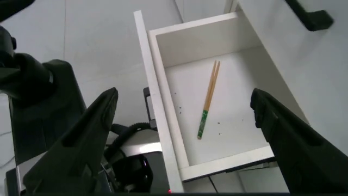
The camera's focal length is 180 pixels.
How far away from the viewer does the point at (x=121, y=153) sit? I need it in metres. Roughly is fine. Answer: 0.57 metres.
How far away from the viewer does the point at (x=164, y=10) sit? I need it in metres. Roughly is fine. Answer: 1.10 metres.
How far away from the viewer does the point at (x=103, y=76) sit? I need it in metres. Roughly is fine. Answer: 1.03 metres.
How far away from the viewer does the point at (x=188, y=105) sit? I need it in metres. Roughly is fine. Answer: 0.47 metres.
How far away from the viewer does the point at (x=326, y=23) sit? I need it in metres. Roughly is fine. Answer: 0.19 metres.
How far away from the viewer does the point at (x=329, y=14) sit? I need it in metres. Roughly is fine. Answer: 0.19 metres.
